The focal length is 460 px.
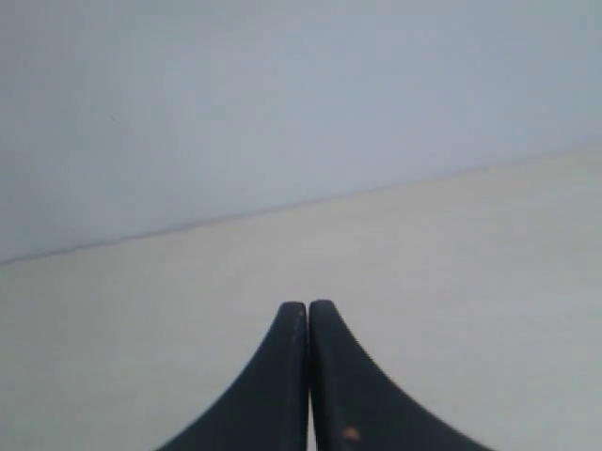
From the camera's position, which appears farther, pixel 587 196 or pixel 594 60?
pixel 587 196

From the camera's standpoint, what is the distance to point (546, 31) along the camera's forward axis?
416mm

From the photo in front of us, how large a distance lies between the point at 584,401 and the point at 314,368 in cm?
37.0

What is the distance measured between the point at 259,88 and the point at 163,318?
0.887ft

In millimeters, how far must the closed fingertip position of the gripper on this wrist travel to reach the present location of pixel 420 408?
53

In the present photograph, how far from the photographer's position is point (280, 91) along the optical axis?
17.70 inches

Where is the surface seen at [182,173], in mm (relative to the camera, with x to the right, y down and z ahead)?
(-132, -39, 521)

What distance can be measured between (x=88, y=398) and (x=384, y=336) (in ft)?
0.979

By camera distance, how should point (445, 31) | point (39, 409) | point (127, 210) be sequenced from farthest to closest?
point (127, 210) > point (39, 409) > point (445, 31)

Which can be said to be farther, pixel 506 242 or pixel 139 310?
pixel 139 310

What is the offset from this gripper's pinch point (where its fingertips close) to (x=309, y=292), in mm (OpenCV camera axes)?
(10, 57, 372)

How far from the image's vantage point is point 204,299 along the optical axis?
519mm

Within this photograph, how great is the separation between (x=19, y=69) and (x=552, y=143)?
542mm

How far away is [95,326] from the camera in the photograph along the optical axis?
52.8cm

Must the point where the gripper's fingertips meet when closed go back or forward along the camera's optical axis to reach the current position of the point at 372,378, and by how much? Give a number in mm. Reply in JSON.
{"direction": "back", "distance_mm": 40}

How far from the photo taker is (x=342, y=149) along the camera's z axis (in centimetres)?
50.5

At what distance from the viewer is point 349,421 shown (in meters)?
0.067

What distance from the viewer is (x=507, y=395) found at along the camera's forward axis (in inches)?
15.04

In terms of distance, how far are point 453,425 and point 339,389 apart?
351 mm

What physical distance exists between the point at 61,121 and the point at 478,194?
17.75 inches

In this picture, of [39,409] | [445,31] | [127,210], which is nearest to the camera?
[445,31]

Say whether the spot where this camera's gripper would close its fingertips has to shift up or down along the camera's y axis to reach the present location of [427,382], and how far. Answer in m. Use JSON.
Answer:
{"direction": "down", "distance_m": 0.117}

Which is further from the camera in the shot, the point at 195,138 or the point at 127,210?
the point at 127,210

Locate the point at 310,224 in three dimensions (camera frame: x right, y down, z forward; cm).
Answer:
(1.4, 2.0, 55.9)

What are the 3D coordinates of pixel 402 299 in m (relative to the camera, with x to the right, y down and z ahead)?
(0.102, 0.091, 0.462)

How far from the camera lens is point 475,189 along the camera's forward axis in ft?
1.755

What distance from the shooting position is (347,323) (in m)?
0.458
